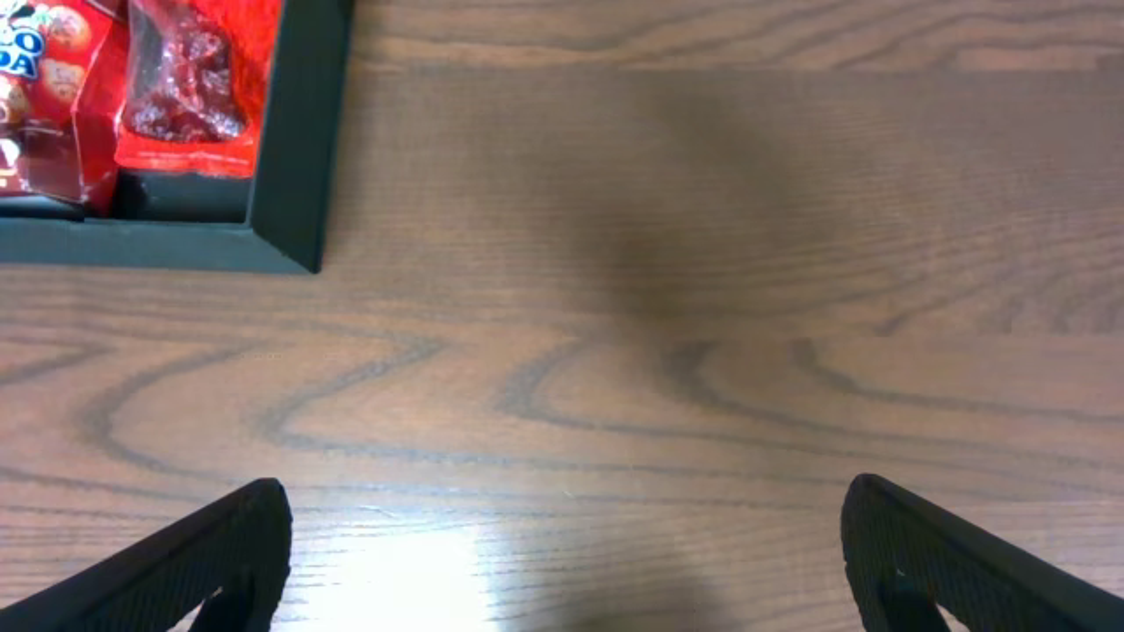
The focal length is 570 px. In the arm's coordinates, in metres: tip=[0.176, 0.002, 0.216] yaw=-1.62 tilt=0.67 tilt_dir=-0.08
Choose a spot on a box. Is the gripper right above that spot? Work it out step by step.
Box: pixel (232, 239)
Where the gripper would land: (546, 472)
Gap right in the image ≈ -0.152 m
Gap up in the image ≈ 0.108 m
Image right, in the arm's axes = (cos(yaw), sin(yaw)) = (cos(-1.62), sin(-1.62)) = (-0.049, -0.999)
Image up, in the arm's axes = (-sin(yaw), cos(yaw)) = (0.999, -0.049)
Move = gap right · image right + gap up · image up = -0.152 · (-0.049, -0.999) + 0.108 · (0.999, -0.049) = (0.115, 0.147) m
Target = tip + move = (0.176, 0.002) + (0.115, 0.147) = (0.291, 0.149) m
Length of the move = √(0.115² + 0.147²) = 0.187 m
Lined up (within 0.02 m)? 0.187 ≥ 0.02, so no
